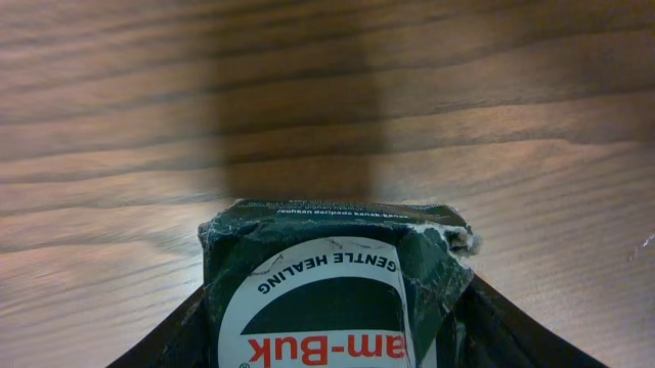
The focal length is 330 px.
How far away does pixel [40, 300] sit from the point where this was shot? Roughly is fine.
138 mm
Estimate the camera's range to pixel [503, 326]. Roughly is fine.
60 mm
Compute the depth of pixel [634, 118] in camera coordinates. Roughly is fine.
142 mm
What's the depth to pixel [207, 329]? Roughly is fine.
70 mm
What's the distance from my viewpoint to pixel [383, 187]? Roughly is fine.
140 mm
